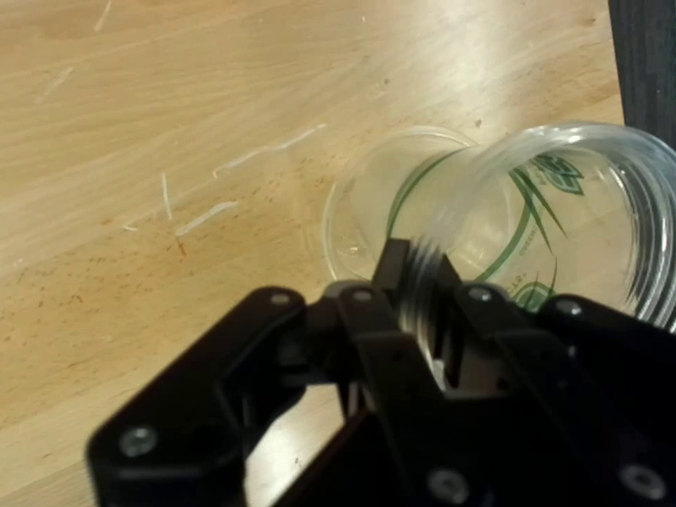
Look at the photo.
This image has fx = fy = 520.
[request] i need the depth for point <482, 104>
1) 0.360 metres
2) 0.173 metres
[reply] 1)
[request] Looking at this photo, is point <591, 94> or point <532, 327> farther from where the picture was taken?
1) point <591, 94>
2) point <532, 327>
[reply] 1)
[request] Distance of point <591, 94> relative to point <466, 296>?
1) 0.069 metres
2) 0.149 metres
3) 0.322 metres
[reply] 3)
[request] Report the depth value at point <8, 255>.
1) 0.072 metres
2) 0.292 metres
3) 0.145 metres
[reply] 2)
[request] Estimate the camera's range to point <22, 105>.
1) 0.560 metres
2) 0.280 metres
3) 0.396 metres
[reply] 2)
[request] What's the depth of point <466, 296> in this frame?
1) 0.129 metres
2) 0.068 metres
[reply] 1)
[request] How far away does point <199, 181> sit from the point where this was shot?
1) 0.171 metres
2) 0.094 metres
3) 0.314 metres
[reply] 3)
